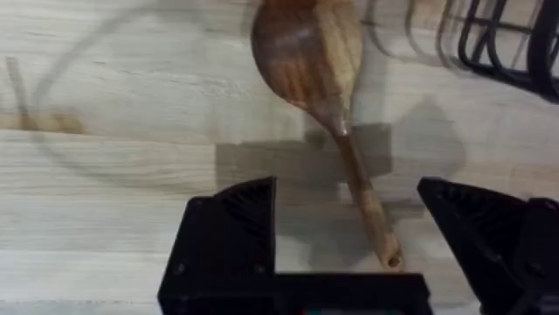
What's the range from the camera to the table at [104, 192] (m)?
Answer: 0.226
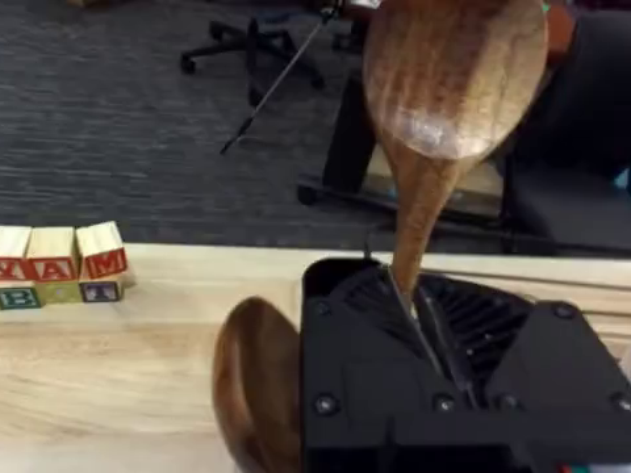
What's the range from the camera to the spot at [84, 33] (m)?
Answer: 2.424
